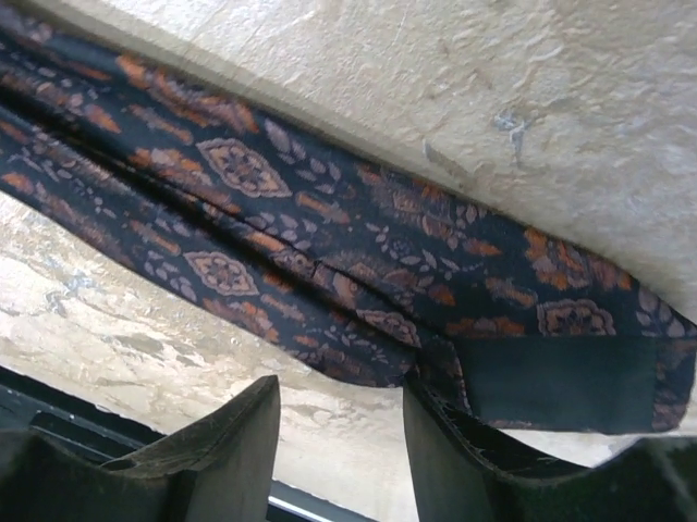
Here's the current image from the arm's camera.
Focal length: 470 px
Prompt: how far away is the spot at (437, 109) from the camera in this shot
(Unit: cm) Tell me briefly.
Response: Looks like 8.9 centimeters.

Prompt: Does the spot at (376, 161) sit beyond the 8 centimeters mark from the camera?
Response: yes

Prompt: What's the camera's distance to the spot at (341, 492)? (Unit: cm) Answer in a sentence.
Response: I'd say 25.6 centimeters.

